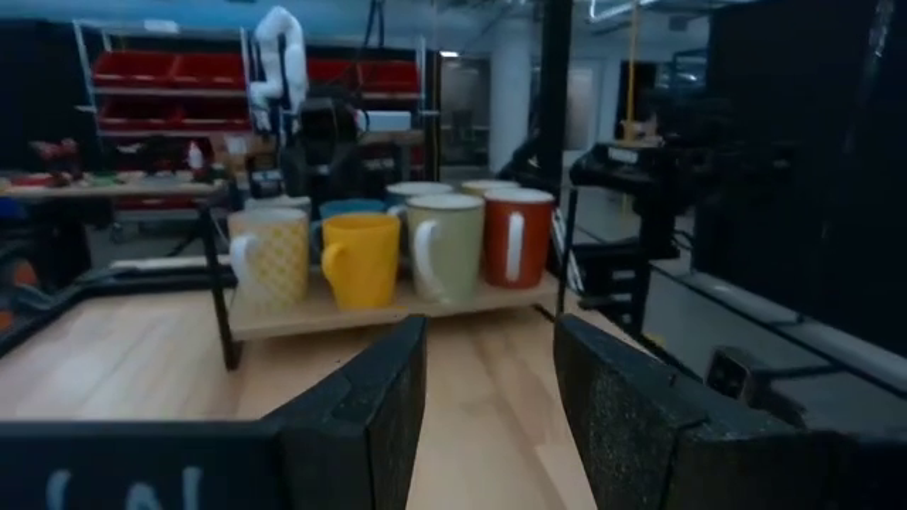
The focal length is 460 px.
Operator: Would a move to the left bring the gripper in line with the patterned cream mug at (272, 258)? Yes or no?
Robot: yes
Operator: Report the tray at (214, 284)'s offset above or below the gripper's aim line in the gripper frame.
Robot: The TCP, moving up or down in the end effector's frame to center on the tray at (214, 284), needs to go 125 mm down.
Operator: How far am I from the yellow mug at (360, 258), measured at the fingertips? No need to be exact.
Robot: About 419 mm straight-line.
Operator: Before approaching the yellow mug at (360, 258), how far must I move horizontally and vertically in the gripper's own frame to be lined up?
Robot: Aligning the claw with the yellow mug at (360, 258) in the gripper frame takes 119 mm to the left and 118 mm down.
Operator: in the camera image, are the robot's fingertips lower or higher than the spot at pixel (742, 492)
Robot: The robot's fingertips are higher in the camera image.
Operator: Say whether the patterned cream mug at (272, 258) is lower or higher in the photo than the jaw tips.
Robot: The patterned cream mug at (272, 258) is higher in the photo.
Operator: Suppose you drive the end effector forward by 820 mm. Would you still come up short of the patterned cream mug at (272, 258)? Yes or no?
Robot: no
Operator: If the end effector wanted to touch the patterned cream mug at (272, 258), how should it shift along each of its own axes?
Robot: It's 214 mm to the left, 115 mm down and 376 mm forward in the gripper's frame.
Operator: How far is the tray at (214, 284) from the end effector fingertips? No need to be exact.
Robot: About 433 mm from the tray at (214, 284).
